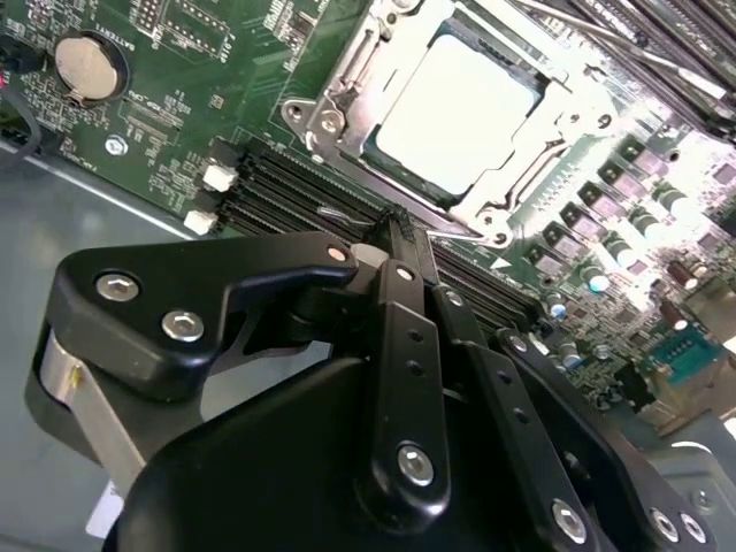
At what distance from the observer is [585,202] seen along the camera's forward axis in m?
0.175

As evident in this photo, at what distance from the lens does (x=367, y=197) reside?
0.178m

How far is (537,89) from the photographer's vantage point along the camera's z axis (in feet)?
0.493

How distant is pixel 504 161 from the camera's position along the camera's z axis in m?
0.164

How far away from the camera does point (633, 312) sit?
206 mm

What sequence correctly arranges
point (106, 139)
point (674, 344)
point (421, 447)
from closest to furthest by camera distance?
point (421, 447) < point (106, 139) < point (674, 344)

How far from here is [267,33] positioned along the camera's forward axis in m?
0.149

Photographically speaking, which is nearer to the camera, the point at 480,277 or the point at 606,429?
the point at 606,429

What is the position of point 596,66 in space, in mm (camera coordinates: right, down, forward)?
(76, -69, 150)

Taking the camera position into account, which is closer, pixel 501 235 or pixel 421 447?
pixel 421 447

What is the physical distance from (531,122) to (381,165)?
2.13 inches

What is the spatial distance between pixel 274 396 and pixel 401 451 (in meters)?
0.023

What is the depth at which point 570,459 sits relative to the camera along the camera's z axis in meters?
0.098

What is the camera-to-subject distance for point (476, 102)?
15.2cm

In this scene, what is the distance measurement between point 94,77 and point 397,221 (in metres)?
0.113

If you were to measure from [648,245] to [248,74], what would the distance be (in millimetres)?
170

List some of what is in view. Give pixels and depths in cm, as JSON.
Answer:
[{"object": "cpu", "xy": [459, 113], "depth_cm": 15.3}]

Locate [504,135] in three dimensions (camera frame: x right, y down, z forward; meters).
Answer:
(0.048, -0.048, 0.158)
